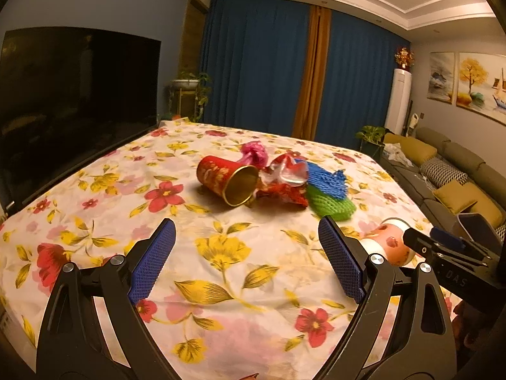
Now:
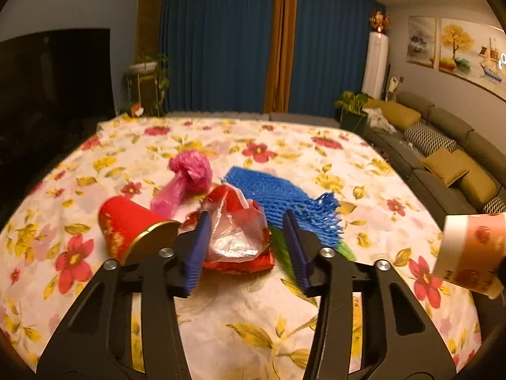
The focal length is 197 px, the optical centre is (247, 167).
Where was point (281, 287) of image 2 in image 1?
[311, 217]
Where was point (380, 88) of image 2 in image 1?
[402, 125]
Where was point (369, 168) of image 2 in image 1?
[374, 175]
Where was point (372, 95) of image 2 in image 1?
[394, 130]
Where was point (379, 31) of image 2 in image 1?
[403, 68]
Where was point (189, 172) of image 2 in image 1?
[257, 153]
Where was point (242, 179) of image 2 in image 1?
hidden
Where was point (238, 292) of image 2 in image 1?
[287, 216]
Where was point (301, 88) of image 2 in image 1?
[328, 120]
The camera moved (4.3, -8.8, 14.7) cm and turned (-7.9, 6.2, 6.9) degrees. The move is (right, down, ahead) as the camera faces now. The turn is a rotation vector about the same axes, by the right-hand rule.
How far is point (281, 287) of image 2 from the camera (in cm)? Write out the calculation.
In image 1: (311, 217)
Lens distortion: too large to triangulate
Depth by eye: about 16.0 cm
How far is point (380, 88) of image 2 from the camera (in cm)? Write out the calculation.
In image 1: (402, 125)
Lens distortion: too large to triangulate
Depth by eye: about 245.5 cm
